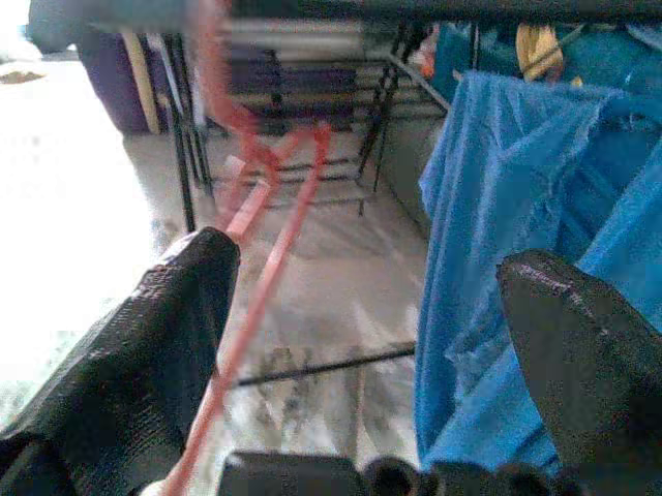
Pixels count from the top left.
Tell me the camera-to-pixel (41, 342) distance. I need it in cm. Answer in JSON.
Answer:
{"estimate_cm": 90.5}
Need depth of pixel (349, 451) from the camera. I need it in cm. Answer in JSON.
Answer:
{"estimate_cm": 78.4}
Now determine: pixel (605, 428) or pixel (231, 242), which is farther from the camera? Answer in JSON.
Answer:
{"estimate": "pixel (231, 242)"}
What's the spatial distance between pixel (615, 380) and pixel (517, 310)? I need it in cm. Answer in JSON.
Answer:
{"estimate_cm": 3.1}
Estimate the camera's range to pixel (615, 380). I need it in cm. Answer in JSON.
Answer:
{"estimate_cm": 6.4}
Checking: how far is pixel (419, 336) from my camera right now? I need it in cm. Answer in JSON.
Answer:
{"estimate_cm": 54.6}
